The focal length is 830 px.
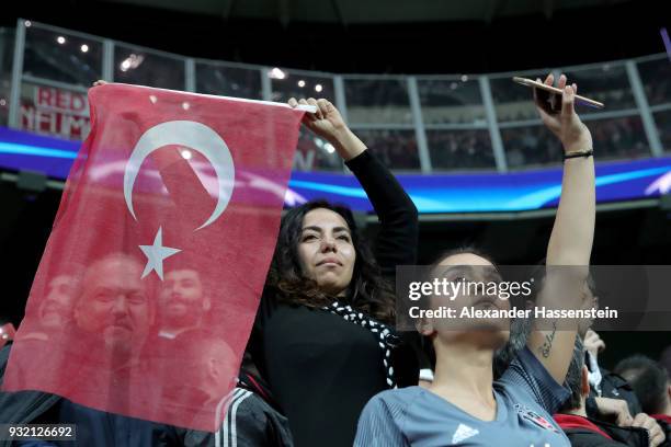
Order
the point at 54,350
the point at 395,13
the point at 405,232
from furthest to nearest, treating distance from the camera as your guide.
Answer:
the point at 395,13 → the point at 405,232 → the point at 54,350

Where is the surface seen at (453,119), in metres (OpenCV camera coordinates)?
(1.46, -1.28, 10.23)

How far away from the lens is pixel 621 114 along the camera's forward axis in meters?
9.80

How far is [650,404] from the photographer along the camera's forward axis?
3.11 m

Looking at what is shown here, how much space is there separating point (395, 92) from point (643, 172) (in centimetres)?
325

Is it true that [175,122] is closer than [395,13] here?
Yes

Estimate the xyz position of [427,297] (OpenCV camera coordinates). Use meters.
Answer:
(0.19, 0.16, 1.75)

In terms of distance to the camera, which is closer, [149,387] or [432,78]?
[149,387]

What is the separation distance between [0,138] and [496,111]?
5.81 meters

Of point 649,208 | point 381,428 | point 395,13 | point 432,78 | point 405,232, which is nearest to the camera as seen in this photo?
point 381,428

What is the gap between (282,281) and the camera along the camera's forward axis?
6.72 feet

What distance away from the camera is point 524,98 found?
1033 centimetres

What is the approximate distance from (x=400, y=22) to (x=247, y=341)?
11.6 m

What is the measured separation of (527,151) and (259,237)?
8.08 m

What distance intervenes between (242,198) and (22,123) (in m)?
6.49

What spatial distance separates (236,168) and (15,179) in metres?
5.86

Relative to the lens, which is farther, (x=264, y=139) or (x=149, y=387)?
(x=264, y=139)

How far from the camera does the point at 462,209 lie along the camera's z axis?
28.8 ft

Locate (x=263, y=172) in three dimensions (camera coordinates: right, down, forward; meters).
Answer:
(-0.18, -0.13, 2.08)

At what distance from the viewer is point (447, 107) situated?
34.0ft

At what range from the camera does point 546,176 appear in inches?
354

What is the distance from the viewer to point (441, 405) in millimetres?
1556

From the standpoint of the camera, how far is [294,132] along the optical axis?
2139 mm
